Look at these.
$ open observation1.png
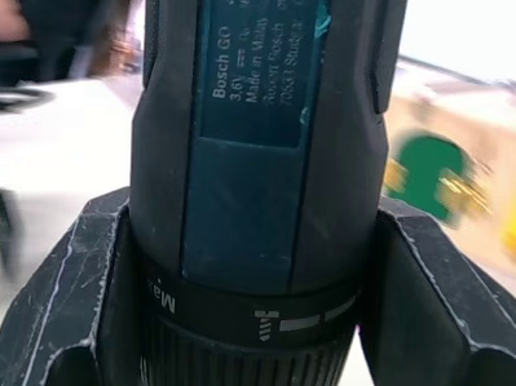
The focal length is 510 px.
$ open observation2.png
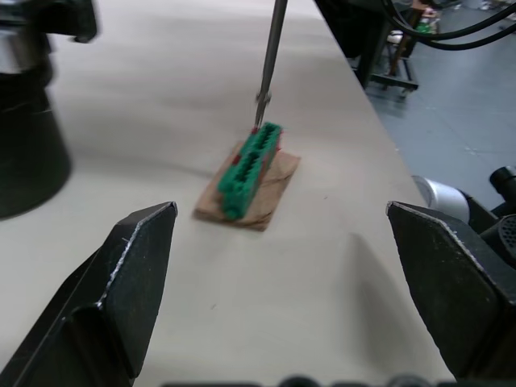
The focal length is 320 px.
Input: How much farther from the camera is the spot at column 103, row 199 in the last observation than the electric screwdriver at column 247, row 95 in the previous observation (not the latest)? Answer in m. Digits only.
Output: 0.059
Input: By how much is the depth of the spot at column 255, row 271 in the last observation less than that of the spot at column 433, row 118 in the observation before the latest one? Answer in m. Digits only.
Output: 0.376
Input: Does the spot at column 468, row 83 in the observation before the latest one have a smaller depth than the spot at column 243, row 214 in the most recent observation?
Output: no
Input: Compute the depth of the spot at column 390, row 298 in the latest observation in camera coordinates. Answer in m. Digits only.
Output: 0.102
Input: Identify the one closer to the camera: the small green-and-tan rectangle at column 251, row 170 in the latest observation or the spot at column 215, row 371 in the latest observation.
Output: spot at column 215, row 371 in the latest observation
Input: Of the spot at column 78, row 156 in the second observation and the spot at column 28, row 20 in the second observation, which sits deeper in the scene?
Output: spot at column 78, row 156 in the second observation
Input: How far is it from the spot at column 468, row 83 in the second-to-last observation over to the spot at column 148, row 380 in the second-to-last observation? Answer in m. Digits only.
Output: 0.487
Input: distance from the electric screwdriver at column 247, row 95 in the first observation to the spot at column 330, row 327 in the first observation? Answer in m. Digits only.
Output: 0.036
